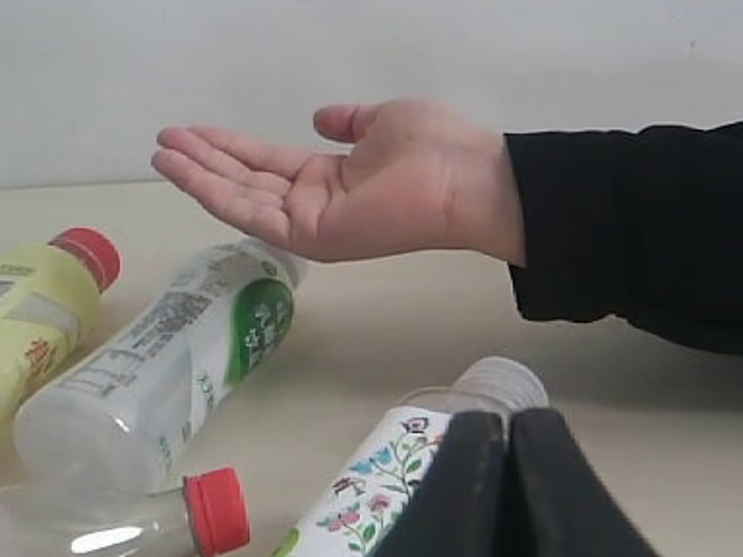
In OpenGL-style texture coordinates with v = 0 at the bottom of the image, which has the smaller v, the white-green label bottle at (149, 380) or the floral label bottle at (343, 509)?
The floral label bottle.
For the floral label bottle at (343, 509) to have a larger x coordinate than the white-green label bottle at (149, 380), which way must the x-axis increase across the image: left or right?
Right.
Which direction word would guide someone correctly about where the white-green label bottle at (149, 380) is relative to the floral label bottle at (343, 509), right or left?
Left.
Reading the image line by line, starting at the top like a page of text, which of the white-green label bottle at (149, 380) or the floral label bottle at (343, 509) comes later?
The floral label bottle.
